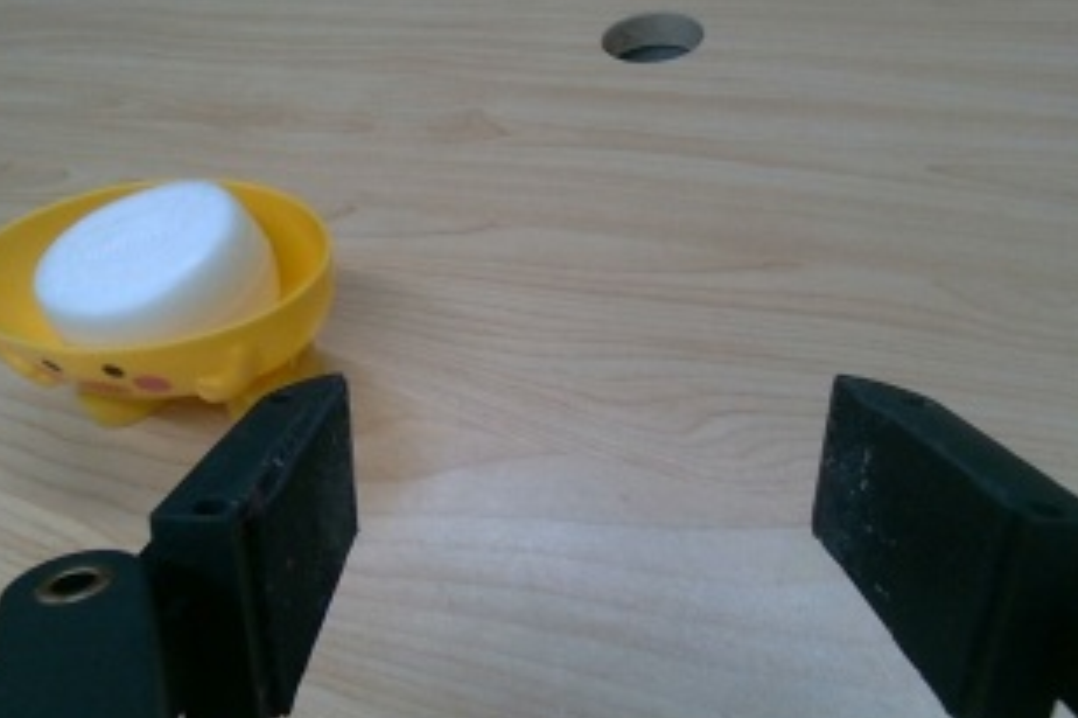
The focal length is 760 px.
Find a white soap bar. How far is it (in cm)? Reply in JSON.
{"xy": [155, 271], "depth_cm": 20.9}
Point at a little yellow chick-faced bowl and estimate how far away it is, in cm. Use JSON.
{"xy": [222, 362], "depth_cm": 21.0}
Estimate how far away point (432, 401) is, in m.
0.250
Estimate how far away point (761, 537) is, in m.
0.204
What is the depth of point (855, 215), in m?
0.277
